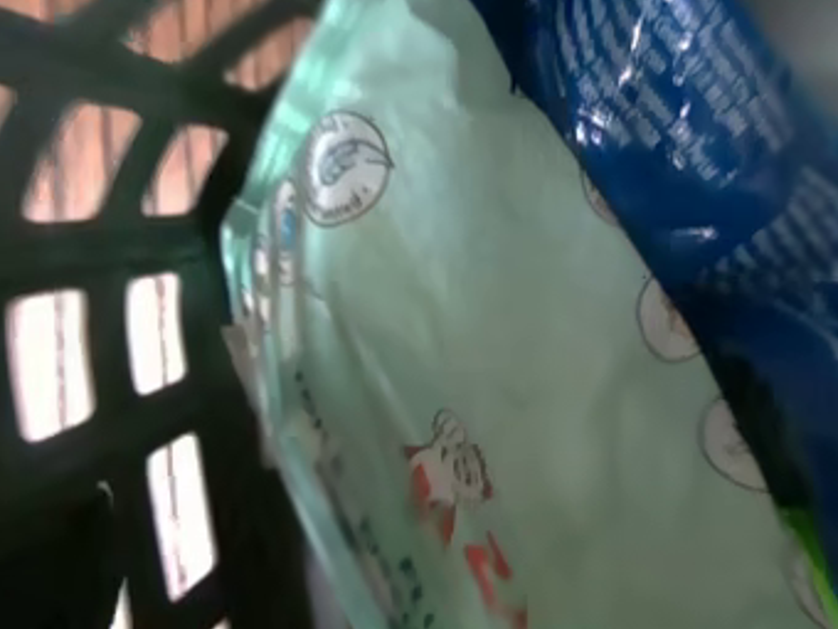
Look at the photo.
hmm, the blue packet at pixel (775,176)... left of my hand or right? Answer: Right
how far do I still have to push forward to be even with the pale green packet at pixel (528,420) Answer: Approximately 0.7cm
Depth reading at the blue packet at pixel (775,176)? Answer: Approximately 10.4cm
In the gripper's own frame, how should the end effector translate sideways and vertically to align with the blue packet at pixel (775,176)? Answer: Right: 3.2cm / up: 3.5cm
